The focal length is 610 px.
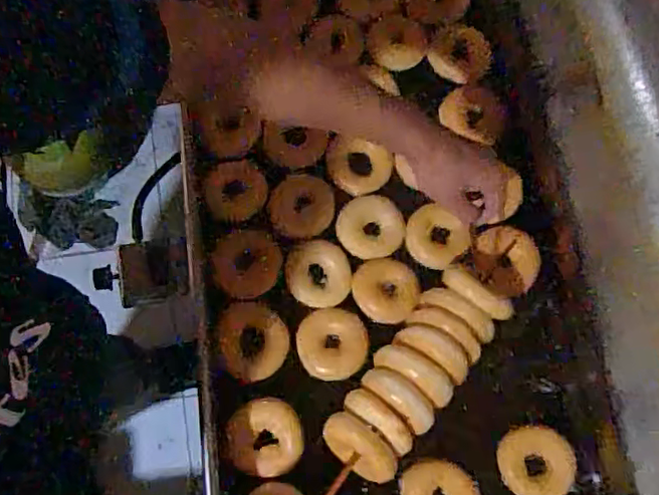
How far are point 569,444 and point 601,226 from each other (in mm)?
270

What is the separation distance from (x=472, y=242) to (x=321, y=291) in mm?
216

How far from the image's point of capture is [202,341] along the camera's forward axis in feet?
2.628

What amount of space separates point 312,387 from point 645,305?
1.345ft

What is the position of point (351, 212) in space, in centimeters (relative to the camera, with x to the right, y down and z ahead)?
(2.8, -5.0, 85.9)

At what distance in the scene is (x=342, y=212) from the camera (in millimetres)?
854

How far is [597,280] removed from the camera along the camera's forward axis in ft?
2.703

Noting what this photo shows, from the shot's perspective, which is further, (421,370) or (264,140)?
(264,140)

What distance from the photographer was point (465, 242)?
855 millimetres

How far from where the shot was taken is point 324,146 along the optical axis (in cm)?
84.7

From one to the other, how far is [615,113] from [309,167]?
0.381 metres

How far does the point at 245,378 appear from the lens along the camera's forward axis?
0.801 metres

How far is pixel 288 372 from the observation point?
31.70 inches

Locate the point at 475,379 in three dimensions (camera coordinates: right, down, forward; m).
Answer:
(0.191, 0.174, 0.863)

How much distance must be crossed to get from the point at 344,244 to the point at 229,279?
0.540 ft

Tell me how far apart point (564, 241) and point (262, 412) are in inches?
17.70

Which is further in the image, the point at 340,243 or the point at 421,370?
the point at 340,243

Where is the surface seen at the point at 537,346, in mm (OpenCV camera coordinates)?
(265, 127, 845)

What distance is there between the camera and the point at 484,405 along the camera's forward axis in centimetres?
84.9

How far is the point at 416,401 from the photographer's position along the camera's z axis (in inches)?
28.49
